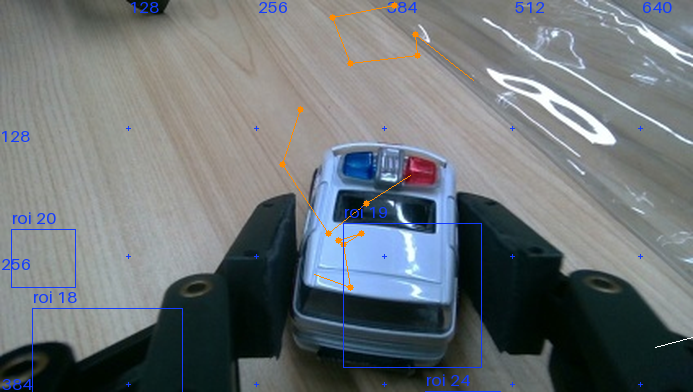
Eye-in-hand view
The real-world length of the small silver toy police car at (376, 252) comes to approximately five centimetres.
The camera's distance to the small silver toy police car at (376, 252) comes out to eight centimetres.
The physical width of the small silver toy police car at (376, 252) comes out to three centimetres.
